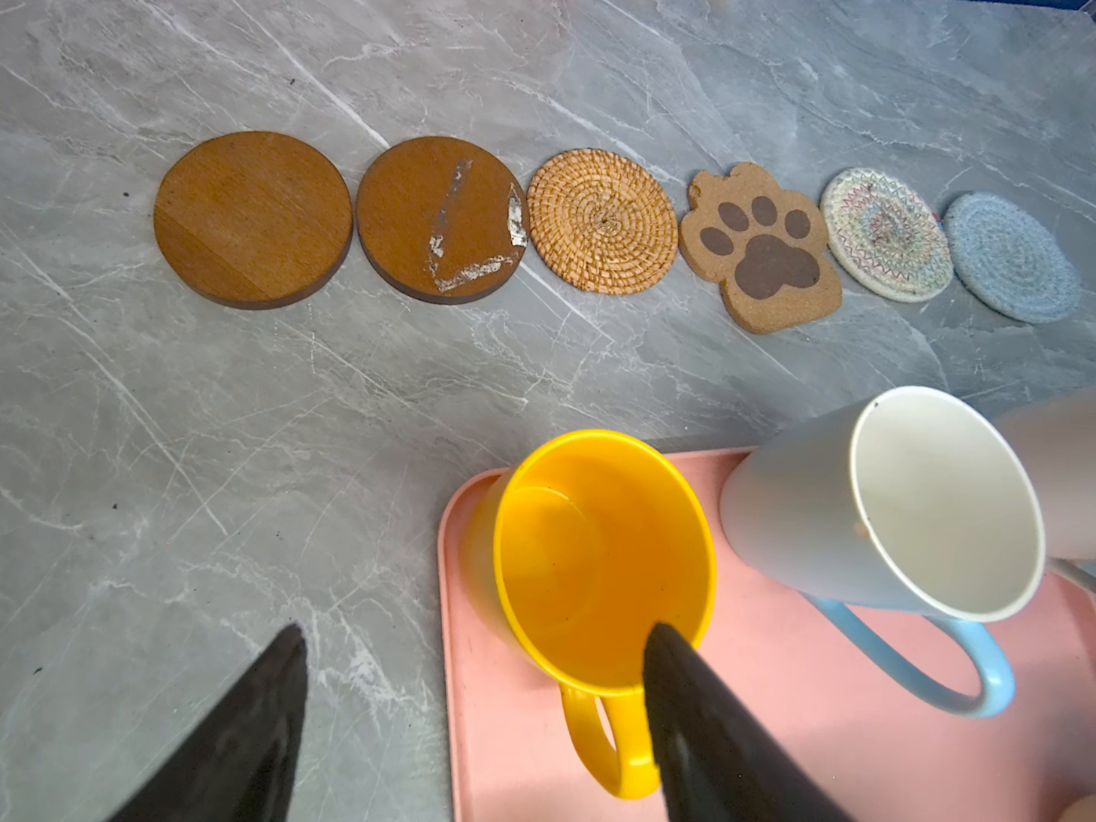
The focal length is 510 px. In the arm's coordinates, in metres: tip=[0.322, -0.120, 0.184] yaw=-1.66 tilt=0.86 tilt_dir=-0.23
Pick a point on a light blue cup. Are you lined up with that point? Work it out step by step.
Light blue cup: pixel (924, 502)
Where the gripper would land if it went straight down: (416, 613)
Offset right in the picture: about 0.229 m
Offset up in the picture: about 0.045 m
Picture right, in the arm's axes = (cos(yaw), sin(yaw)) = (cos(-1.66), sin(-1.66)) = (-0.089, -0.996)
Picture up, in the arm's axes = (-sin(yaw), cos(yaw)) = (0.996, -0.089)
Move = offset right * picture right + offset up * picture up = 0.229 * (-0.089, -0.996) + 0.045 * (0.996, -0.089) = (0.024, -0.232) m
Goal = tip + move = (0.322, -0.120) + (0.024, -0.232) = (0.346, -0.352) m
Distance to move = sqrt(0.024^2 + (-0.232)^2) = 0.233 m
Lined up (within 0.02 m)? 0.233 >= 0.02, so no
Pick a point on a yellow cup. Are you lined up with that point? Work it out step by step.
Yellow cup: pixel (588, 559)
Where the gripper would land if it went straight down: (416, 613)
Offset right in the picture: about 0.086 m
Offset up in the picture: about 0.024 m
Picture right, in the arm's axes = (cos(yaw), sin(yaw)) = (cos(-1.66), sin(-1.66)) = (-0.089, -0.996)
Picture up, in the arm's axes = (-sin(yaw), cos(yaw)) = (0.996, -0.089)
Move = offset right * picture right + offset up * picture up = 0.086 * (-0.089, -0.996) + 0.024 * (0.996, -0.089) = (0.016, -0.088) m
Goal = tip + move = (0.322, -0.120) + (0.016, -0.088) = (0.338, -0.208) m
Distance to move = sqrt(0.016^2 + (-0.088)^2) = 0.089 m
Lined up (within 0.02 m)? 0.089 >= 0.02, so no
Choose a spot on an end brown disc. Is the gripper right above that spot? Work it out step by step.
End brown disc: pixel (252, 201)
Where the gripper would land if it went straight down: (416, 613)
Offset right in the picture: about -0.105 m
Offset up in the picture: about 0.208 m
Picture right, in the arm's axes = (cos(yaw), sin(yaw)) = (cos(-1.66), sin(-1.66)) = (-0.089, -0.996)
Picture up, in the arm's axes = (-sin(yaw), cos(yaw)) = (0.996, -0.089)
Move = offset right * picture right + offset up * picture up = -0.105 * (-0.089, -0.996) + 0.208 * (0.996, -0.089) = (0.217, 0.086) m
Goal = tip + move = (0.322, -0.120) + (0.217, 0.086) = (0.539, -0.034) m
Distance to move = sqrt(0.217^2 + 0.086^2) = 0.233 m
Lined up (within 0.02 m)? 0.233 >= 0.02, so no
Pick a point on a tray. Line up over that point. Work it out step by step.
Tray: pixel (914, 765)
Where the gripper would land if it went straight down: (416, 613)
Offset right in the picture: about 0.259 m
Offset up in the picture: about -0.069 m
Picture right, in the arm's axes = (cos(yaw), sin(yaw)) = (cos(-1.66), sin(-1.66)) = (-0.089, -0.996)
Picture up, in the arm's axes = (-sin(yaw), cos(yaw)) = (0.996, -0.089)
Move = offset right * picture right + offset up * picture up = 0.259 * (-0.089, -0.996) + (-0.069) * (0.996, -0.089) = (-0.092, -0.252) m
Goal = tip + move = (0.322, -0.120) + (-0.092, -0.252) = (0.230, -0.372) m
Distance to move = sqrt((-0.092)^2 + (-0.252)^2) = 0.268 m
Lined up before moving (within 0.02 m)? 0.268 >= 0.02, so no
